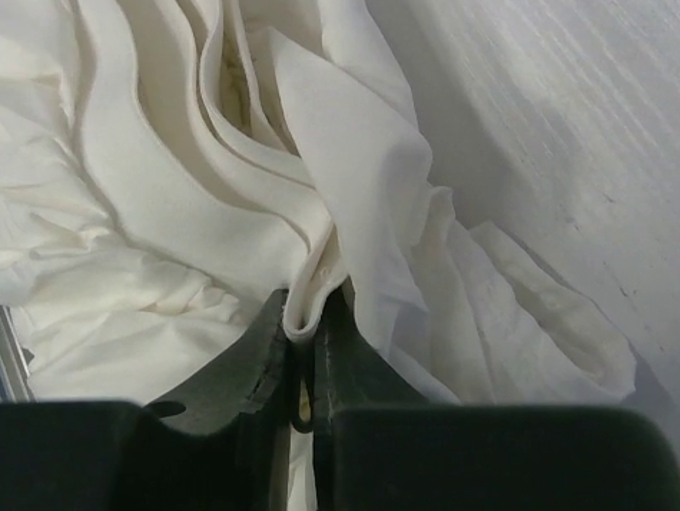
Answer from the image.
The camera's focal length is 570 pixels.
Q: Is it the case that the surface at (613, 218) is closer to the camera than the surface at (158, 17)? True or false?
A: true
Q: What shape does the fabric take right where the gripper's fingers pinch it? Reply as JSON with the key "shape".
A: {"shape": "narrow U-shaped fold"}
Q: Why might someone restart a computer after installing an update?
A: A restart lets the computer replace files that were in use and load the updated versions.
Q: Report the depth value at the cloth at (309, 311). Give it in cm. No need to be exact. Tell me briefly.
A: Looks like 12 centimeters.
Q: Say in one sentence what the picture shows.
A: The picture shows a close view of a dark gripper holding a crumpled piece of pale fabric over a light surface.
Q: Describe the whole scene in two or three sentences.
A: A dark gripper with two angular fingers is pinching a fold of white or cream fabric. The fabric is bunched and wrinkled, with wavy bands running up from the pinched spot. It rests on a pale surface with a faint grain.
